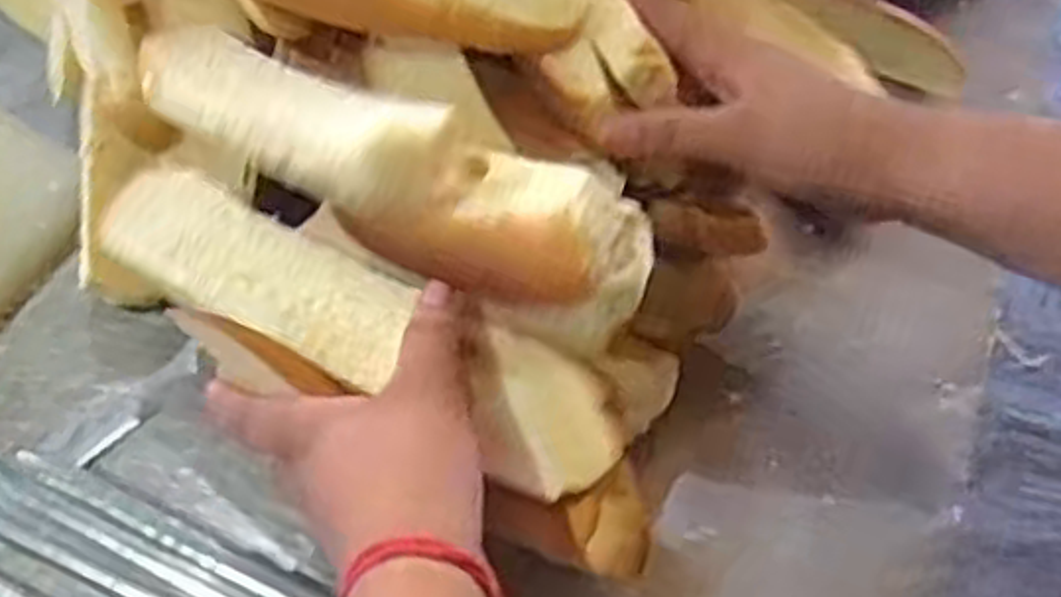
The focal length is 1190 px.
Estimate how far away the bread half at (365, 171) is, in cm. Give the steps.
Opposite edges: (141, 45), (643, 301)
Real span ≈ 20.4 cm
Apparent span = √((643 - 141)² + (301 - 45)²) = 564 px
Depth = focal length × real span / apparent span = 1190 × 20.4 / 564 = 43.0 cm
